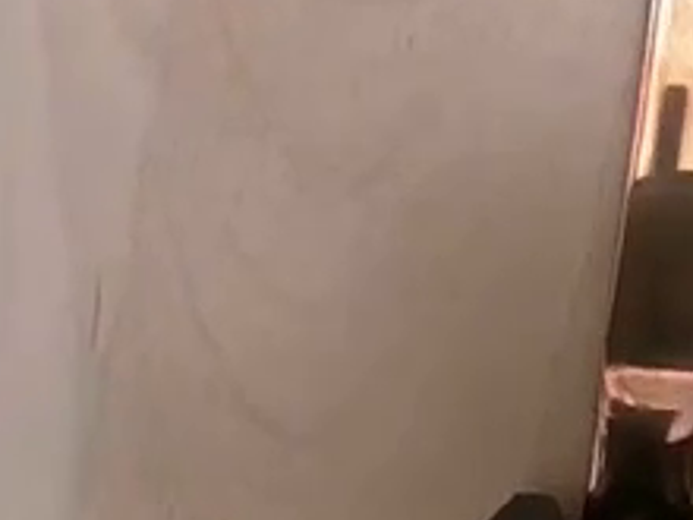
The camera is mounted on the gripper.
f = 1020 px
- From the camera, how far is the slim stretch located at x=634, y=442, in m? Leave out the unit.
= 0.09
- How much distance separates the camera from the spot at x=433, y=184, in m? Leave out the unit.
= 0.10
- Is the spot at x=61, y=455 less than 0.25 metres out from the lens? (Y/N)
= Y.
- What depth would a depth sensor at the camera report for the spot at x=259, y=461, in m? Leave out the unit.
= 0.10
- Check whether the distance from the camera to the spot at x=193, y=304 is below 0.06 metres. (Y/N)
= N.
- For this image, is the spot at x=247, y=1 less than 0.06 metres away from the camera? (Y/N)
= N.
- Distance of the spot at x=681, y=14 from the lens, in m? Leave out the unit.
= 0.09
- Guess how far the spot at x=527, y=250 is from the lens. In m, please. Leave out the unit.
= 0.10
